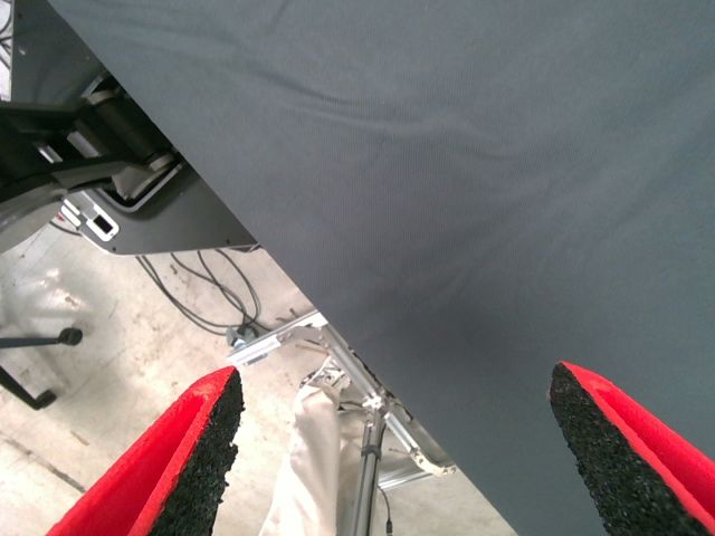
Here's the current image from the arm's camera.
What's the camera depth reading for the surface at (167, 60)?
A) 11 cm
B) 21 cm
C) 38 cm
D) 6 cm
B
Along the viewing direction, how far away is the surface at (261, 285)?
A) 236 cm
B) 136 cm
B
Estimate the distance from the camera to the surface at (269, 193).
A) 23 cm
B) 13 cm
A
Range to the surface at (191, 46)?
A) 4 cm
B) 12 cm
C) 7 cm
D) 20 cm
D
